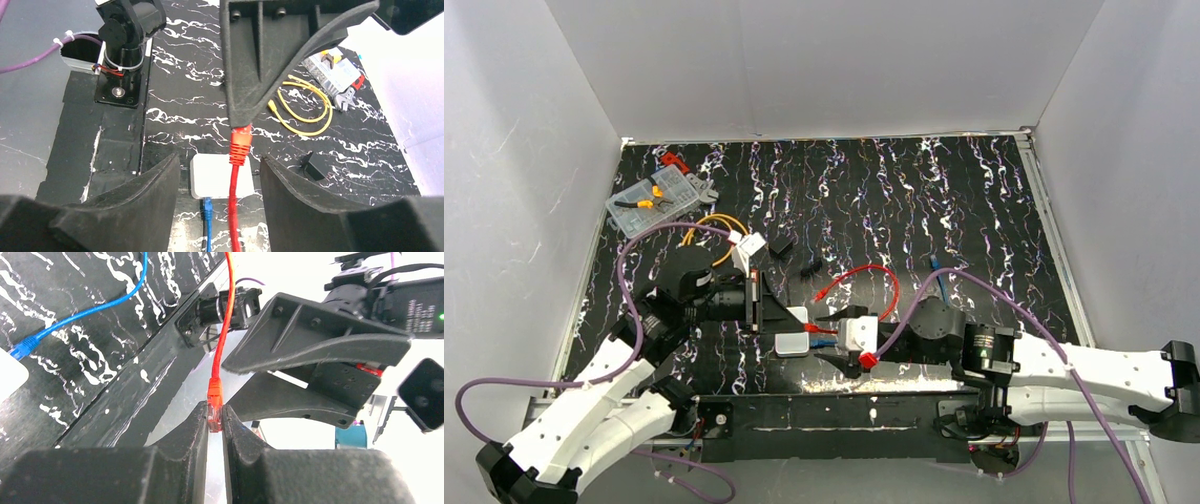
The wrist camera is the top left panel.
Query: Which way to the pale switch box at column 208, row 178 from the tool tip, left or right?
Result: left
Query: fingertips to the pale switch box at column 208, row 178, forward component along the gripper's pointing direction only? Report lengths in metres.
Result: 0.089
